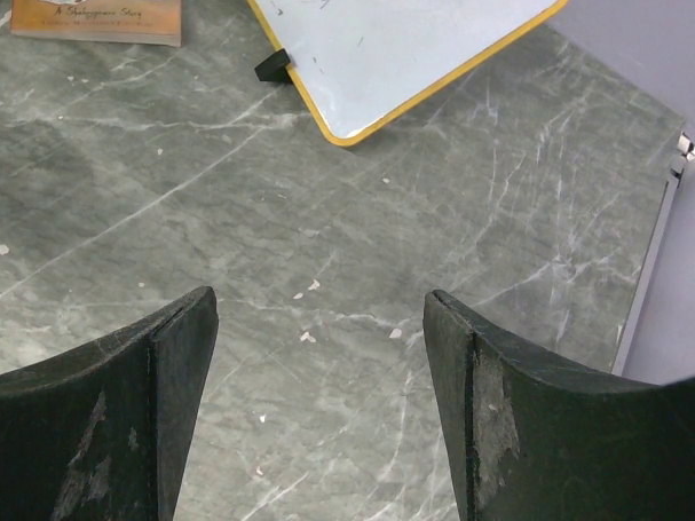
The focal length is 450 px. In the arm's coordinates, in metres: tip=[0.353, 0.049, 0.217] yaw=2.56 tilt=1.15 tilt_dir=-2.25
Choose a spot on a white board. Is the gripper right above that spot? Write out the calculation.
White board: at (372, 40)
Where the gripper would land: (274, 333)
Gap right in the picture ~ 0.064 m
Gap up in the picture ~ 0.225 m
Picture right, in the arm's axes = (cos(yaw), sin(yaw)) = (cos(2.56), sin(2.56)) = (-0.836, 0.549)
Picture up, in the arm's axes = (-sin(yaw), cos(yaw)) = (-0.549, -0.836)
Move = gap right * picture right + gap up * picture up = 0.064 * (-0.836, 0.549) + 0.225 * (-0.549, -0.836) = (-0.177, -0.153) m
New position = tip + move = (0.353, 0.049) + (-0.177, -0.153) = (0.176, -0.104) m
Distance to move = sqrt((-0.177)**2 + (-0.153)**2) = 0.234 m
Lined up (within 0.02 m)? 0.234 >= 0.02, so no
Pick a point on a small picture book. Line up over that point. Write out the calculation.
Small picture book: at (105, 6)
Where the gripper would land: (274, 333)
Gap right in the picture ~ -0.151 m
Gap up in the picture ~ 0.264 m
Picture right, in the arm's axes = (cos(yaw), sin(yaw)) = (cos(2.56), sin(2.56)) = (-0.836, 0.549)
Picture up, in the arm's axes = (-sin(yaw), cos(yaw)) = (-0.549, -0.836)
Move = gap right * picture right + gap up * picture up = -0.151 * (-0.836, 0.549) + 0.264 * (-0.549, -0.836) = (-0.019, -0.304) m
New position = tip + move = (0.353, 0.049) + (-0.019, -0.304) = (0.334, -0.255) m
Distance to move = sqrt((-0.019)**2 + (-0.304)**2) = 0.305 m
Lined up already (within 0.02 m)? 0.305 >= 0.02, so no
